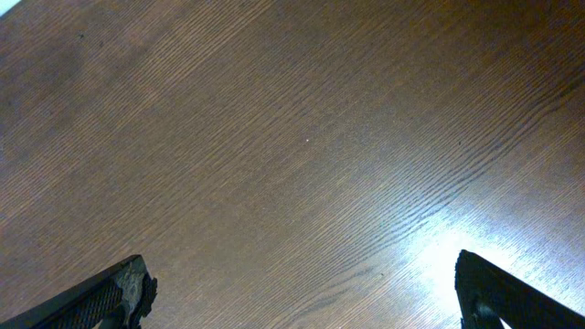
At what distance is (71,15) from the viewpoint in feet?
0.917

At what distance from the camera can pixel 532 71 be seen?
1.029ft

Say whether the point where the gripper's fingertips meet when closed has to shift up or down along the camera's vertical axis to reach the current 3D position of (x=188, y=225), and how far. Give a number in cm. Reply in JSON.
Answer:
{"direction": "down", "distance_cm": 2.7}

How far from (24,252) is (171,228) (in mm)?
143

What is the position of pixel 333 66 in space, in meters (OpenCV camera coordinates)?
(0.044, -0.098, 0.299)

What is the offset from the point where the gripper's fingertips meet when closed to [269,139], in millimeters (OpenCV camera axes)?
(-20, -59, 203)

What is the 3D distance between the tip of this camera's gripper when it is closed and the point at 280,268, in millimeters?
222

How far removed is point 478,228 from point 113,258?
0.380m

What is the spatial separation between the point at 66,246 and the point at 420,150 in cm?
36.9

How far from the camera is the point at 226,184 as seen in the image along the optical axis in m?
0.297

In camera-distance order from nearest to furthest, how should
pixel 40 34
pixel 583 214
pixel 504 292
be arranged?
1. pixel 504 292
2. pixel 40 34
3. pixel 583 214

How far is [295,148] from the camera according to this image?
0.984 ft

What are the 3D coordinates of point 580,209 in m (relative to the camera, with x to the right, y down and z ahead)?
(0.321, 0.051, 0.325)

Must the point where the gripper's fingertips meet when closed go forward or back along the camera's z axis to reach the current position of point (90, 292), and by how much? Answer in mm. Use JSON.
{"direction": "back", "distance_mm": 25}

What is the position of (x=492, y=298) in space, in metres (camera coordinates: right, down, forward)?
(0.048, 0.032, 0.070)

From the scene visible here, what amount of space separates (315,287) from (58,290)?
0.256 m

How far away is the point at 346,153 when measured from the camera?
304mm

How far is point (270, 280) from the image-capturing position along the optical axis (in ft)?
0.999

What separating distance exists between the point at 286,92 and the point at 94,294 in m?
0.253

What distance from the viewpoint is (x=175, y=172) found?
29.3 cm

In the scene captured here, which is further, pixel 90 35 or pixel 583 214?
pixel 583 214

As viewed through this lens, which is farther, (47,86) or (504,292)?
(47,86)

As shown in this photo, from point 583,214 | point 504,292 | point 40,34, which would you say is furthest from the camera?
point 583,214

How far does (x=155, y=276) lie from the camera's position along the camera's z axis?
29.6 centimetres

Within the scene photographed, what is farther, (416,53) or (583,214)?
(583,214)

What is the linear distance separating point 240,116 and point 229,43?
0.238ft

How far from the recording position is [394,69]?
0.303 meters
